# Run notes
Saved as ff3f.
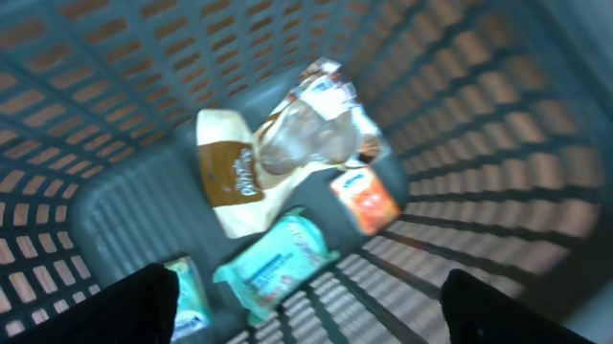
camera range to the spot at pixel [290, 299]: 33.4 centimeters.
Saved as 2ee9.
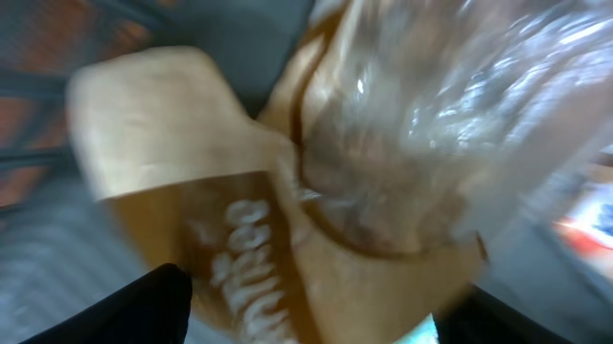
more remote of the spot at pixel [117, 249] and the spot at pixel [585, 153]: The spot at pixel [117, 249].
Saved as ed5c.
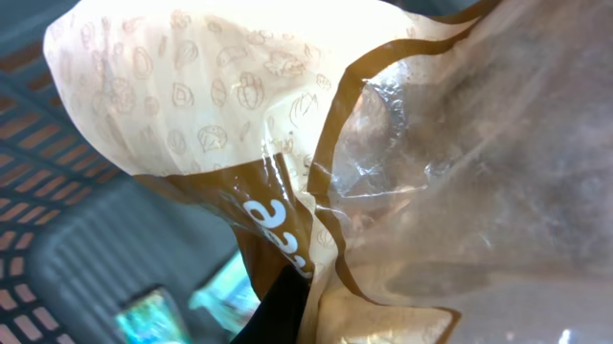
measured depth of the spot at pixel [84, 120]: 11.0 centimeters.
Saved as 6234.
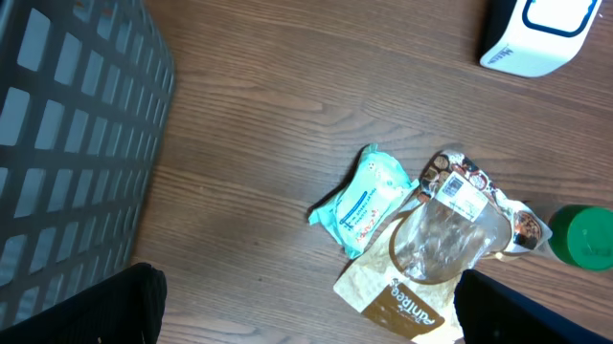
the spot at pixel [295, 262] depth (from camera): 38.0 centimeters.
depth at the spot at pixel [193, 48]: 37.9 centimeters.
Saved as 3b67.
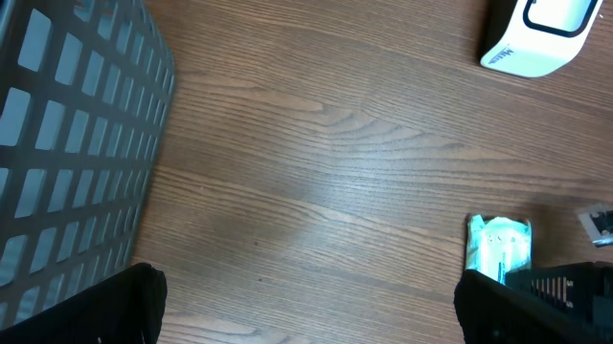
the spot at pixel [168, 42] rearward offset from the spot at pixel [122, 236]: 6.0 centimeters.
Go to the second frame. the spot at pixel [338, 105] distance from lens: 12.4 centimeters.
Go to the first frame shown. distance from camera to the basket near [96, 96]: 23.4 centimeters.
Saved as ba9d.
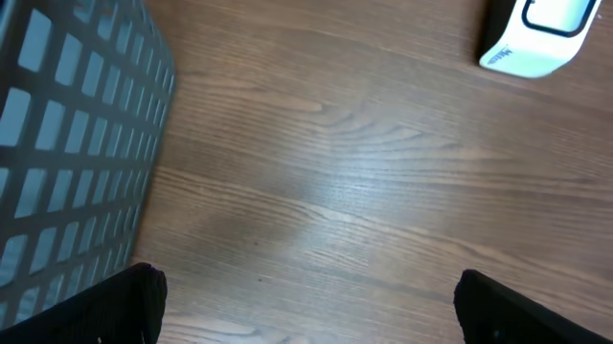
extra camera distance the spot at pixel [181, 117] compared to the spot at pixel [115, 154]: 12.2 centimeters.
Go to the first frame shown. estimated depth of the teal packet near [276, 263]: 33.8 centimeters.
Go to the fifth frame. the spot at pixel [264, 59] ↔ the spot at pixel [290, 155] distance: 12.3 centimeters.
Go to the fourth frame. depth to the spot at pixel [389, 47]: 39.6 centimeters.
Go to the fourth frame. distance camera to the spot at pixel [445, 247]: 35.6 centimeters.
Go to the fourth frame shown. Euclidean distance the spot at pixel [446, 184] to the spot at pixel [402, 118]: 9.9 centimeters.
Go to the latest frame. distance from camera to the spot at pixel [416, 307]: 38.8 centimeters.
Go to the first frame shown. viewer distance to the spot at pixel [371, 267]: 30.2 centimeters.
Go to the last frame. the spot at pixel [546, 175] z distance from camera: 40.5 centimeters.
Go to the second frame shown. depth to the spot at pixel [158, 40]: 12.5 centimeters.
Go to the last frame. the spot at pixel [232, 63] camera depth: 38.2 centimeters.
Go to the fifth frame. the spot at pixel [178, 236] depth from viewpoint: 37.2 centimeters.
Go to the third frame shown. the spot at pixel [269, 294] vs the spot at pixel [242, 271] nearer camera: The spot at pixel [269, 294].
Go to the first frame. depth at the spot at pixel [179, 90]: 29.1 centimeters.
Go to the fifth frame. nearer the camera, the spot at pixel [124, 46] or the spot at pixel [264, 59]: The spot at pixel [124, 46].
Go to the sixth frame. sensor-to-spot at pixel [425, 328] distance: 38.8 centimeters.
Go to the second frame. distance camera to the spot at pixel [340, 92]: 12.2 centimeters.
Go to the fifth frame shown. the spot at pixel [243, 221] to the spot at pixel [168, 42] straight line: 23.7 centimeters.
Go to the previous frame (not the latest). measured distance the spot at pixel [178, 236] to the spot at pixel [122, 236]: 6.7 centimeters.
